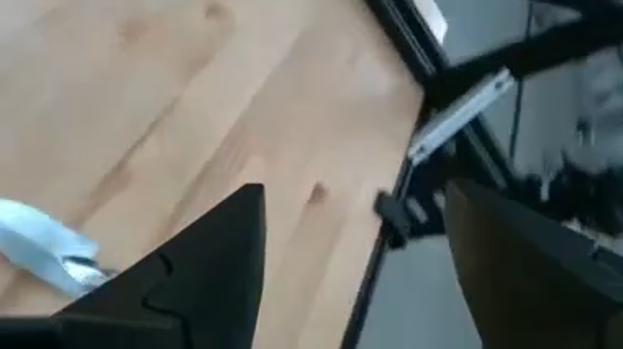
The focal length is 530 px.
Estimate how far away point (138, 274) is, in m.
0.068
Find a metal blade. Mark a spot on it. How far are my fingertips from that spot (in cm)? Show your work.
Where the fingertips would meet: at (351, 200), depth ≈ 11.0 cm
Metal blade: at (41, 246), depth ≈ 27.0 cm
Ahead = object depth − fingertip depth = 27.0 − 11.0 = 16.0 cm
Right of the fingertips ≈ -14.4 cm
Down from the fingertips ≈ 5.2 cm
Total distance = √(ahead² + right² + down²) = √(16.0² + (-14.4)² + 5.2²) = 22.1 cm
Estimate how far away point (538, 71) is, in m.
0.590
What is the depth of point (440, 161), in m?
0.708
